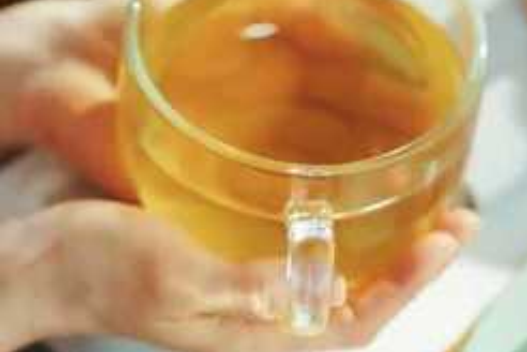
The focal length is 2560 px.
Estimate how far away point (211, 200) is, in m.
0.89
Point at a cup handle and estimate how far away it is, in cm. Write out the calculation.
Location: (309, 267)
Edges: (307, 335), (309, 200)
Size in the image = sqrt((309 - 307)^2 + (335 - 200)^2) = 135 px
Real size: about 4.5 cm
Distance from the camera = focal length * real size / size in the image = 2560 * 4.5 / 135 = 85.3 cm
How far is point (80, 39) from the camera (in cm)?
99.2
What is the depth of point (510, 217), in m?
1.01
